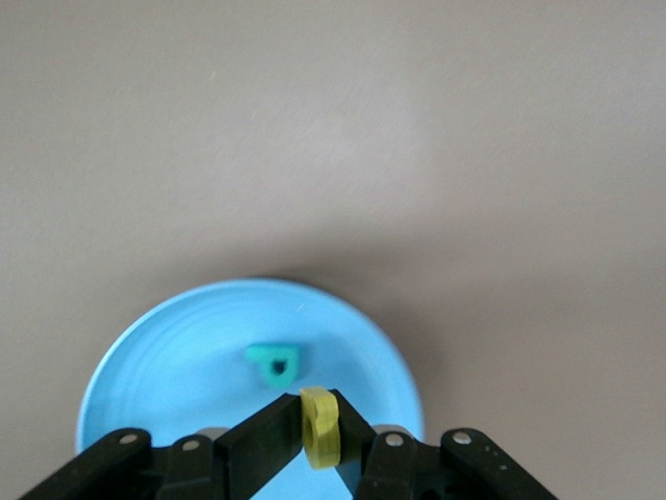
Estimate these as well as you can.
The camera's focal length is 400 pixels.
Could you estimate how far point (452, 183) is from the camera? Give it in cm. 24.8
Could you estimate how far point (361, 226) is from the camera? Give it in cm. 24.7
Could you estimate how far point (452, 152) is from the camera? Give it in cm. 24.6
